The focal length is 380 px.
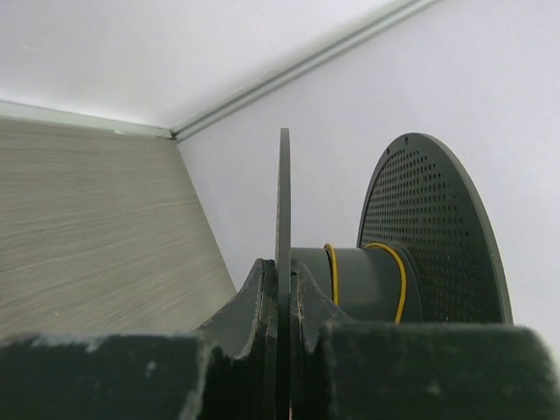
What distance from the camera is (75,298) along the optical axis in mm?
503

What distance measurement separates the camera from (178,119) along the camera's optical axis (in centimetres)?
88.7

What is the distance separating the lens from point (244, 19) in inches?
23.56

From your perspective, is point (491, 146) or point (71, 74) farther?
point (491, 146)

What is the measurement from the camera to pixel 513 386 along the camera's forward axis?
0.099 feet

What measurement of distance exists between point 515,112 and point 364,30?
1.099 feet

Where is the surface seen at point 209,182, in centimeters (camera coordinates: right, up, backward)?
(-16.8, 6.5, -91.6)

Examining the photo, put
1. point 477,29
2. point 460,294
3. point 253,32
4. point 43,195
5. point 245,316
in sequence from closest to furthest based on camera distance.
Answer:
1. point 245,316
2. point 460,294
3. point 43,195
4. point 253,32
5. point 477,29

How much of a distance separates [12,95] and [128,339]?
2.125 feet

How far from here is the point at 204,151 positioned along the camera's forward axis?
36.00 inches

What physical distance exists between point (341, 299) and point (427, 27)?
74.3cm

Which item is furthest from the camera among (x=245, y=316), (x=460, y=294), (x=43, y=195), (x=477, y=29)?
(x=477, y=29)

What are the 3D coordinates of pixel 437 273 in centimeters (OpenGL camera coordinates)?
(6.4, -2.6, -15.1)

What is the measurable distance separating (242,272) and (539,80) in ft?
2.376

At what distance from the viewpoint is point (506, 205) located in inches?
28.69

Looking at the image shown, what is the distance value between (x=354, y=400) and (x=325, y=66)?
84.7 centimetres

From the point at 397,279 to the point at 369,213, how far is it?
2.71 inches

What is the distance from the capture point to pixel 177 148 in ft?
2.899

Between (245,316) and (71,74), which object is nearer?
(245,316)

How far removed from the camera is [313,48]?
78.3 centimetres

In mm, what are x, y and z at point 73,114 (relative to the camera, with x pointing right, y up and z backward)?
(-347, 160, -649)

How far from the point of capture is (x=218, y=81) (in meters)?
0.777

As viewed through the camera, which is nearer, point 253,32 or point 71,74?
point 71,74
